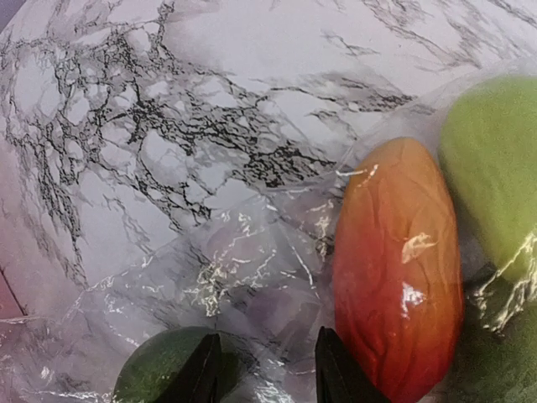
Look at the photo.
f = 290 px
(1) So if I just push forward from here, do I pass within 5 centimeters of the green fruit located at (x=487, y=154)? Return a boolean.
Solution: False
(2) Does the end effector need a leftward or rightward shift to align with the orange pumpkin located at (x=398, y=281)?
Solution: right
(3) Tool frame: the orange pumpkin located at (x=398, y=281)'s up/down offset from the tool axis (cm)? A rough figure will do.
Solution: up: 3
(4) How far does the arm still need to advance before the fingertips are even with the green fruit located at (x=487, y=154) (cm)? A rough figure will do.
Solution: 1
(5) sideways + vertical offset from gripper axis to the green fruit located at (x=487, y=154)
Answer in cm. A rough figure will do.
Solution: right: 7 / up: 7
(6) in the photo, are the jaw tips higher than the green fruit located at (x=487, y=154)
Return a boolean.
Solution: False
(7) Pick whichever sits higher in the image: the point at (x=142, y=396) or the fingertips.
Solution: The fingertips
